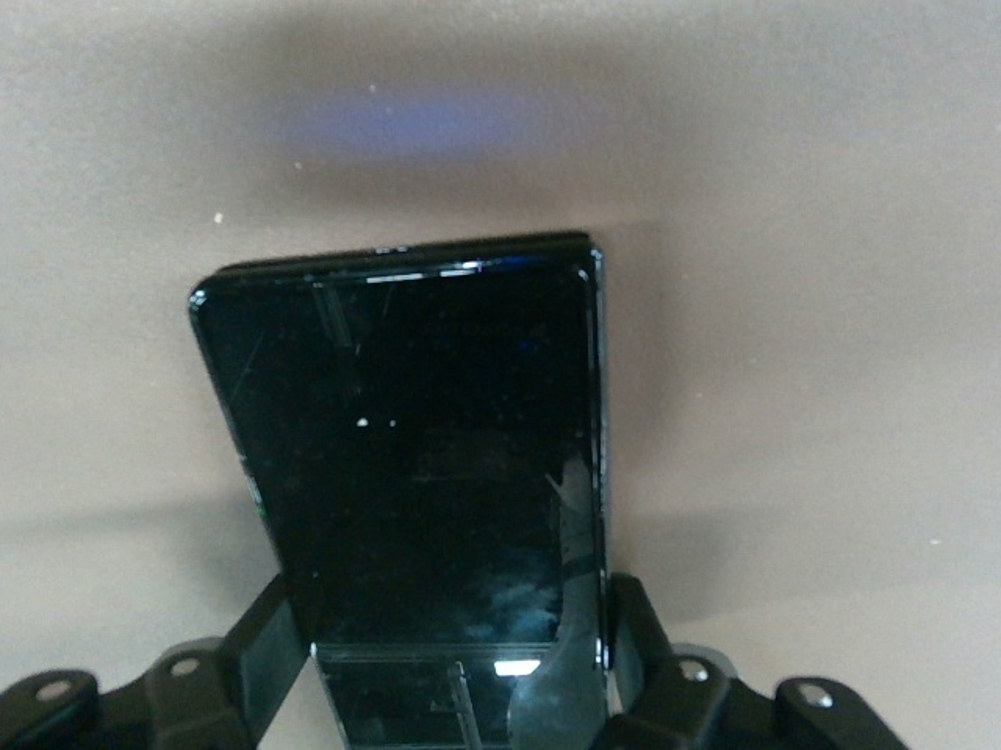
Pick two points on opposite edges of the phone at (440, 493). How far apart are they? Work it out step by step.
True span ≈ 6.9 cm
Edges: (256, 497), (605, 490)
Span in the image = √((605 − 256)² + (497 − 490)²) = 349 px
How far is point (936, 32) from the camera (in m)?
0.093
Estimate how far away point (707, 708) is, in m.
0.098
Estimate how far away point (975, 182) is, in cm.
10.3
